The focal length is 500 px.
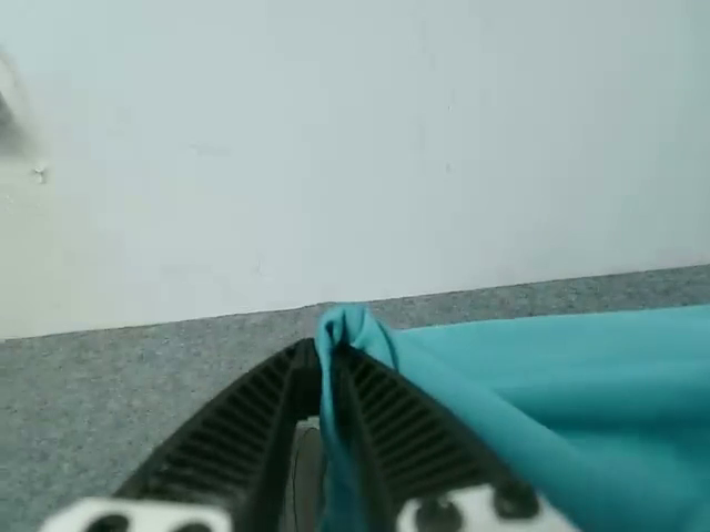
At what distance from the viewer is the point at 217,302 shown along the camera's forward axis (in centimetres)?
52.8

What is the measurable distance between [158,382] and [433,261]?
0.287 m

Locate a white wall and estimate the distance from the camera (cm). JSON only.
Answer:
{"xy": [355, 144], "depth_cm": 43.7}

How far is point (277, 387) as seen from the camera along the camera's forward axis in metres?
0.111

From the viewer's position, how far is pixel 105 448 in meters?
0.415

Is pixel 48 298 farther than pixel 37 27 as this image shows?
Yes

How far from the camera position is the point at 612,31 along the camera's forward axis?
0.386 meters

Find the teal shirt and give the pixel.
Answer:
[533,377]

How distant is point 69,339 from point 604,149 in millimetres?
580

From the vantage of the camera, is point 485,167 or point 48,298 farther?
point 48,298

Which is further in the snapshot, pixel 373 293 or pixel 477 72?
pixel 373 293

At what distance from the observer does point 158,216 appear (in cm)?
48.0

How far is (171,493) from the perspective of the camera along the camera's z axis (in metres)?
0.079

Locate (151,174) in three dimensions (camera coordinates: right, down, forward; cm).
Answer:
(-18.5, -8.5, 45.8)

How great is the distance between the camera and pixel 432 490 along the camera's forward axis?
82 millimetres

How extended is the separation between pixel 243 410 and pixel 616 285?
459 mm

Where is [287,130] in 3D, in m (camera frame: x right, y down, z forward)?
(-0.057, -0.119, 0.433)

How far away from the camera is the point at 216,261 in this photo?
503mm

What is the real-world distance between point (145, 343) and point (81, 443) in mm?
130
